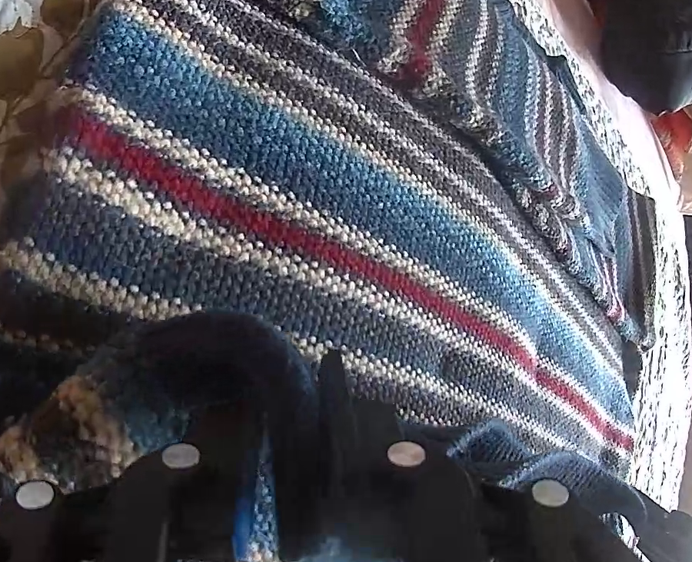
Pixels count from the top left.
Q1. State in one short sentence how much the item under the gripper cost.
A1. The photo doesn't show its price, so I can't tell.

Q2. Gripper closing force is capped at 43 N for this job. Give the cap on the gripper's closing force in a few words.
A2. 43 N

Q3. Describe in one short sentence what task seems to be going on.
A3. The gripper seems to be handling or folding a piece of clothing.

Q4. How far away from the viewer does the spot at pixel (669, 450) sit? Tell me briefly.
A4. About 57 centimeters from the camera.

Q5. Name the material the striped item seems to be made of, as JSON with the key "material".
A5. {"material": "knitted yarn"}

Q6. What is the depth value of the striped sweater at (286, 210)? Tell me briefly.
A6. I'd say 16 centimeters.

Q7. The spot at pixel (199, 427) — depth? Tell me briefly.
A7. That's 8 centimeters.

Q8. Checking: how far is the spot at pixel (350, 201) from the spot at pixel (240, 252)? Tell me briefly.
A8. About 5 centimeters.

